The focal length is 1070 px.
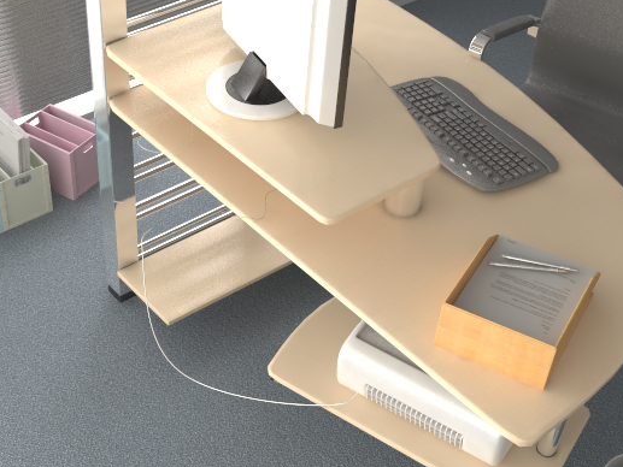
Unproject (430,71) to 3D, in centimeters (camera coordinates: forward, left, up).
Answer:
(292, -32, 43)

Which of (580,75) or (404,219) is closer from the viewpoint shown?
(404,219)

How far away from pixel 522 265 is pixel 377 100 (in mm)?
548

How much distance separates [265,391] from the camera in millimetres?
2972

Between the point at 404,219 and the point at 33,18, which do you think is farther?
the point at 33,18

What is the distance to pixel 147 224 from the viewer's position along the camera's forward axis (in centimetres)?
349

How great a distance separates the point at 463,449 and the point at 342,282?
21.4 inches

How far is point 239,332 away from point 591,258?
114cm

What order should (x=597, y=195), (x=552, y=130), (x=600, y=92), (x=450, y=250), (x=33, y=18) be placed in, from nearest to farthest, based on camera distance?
(x=450, y=250)
(x=597, y=195)
(x=552, y=130)
(x=600, y=92)
(x=33, y=18)

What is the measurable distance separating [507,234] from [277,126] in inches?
22.2

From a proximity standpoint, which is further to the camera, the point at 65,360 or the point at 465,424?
the point at 65,360

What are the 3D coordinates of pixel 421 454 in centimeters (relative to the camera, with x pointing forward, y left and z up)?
(250, -25, -51)

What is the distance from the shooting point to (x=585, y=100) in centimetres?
328

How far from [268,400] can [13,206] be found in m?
1.09

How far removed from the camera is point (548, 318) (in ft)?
6.94

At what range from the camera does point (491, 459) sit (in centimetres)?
245

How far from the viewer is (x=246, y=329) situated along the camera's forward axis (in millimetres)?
3153

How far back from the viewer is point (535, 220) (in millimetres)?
2463

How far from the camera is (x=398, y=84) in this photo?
283cm

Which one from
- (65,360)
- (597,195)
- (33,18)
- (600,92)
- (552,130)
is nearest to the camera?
(597,195)

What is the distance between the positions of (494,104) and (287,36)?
737mm

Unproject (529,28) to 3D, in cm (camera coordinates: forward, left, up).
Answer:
(330, -65, 61)

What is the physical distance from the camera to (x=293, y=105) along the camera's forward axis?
2.45 m
